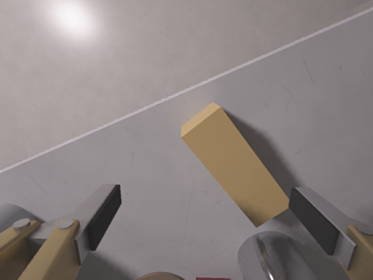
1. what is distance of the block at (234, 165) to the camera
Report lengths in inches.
6.4in
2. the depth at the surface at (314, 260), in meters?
0.247m
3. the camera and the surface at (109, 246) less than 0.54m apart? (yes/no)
yes
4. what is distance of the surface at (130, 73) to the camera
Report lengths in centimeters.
74.9cm
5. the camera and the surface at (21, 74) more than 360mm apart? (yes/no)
yes
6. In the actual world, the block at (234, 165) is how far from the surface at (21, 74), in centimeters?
93.1cm
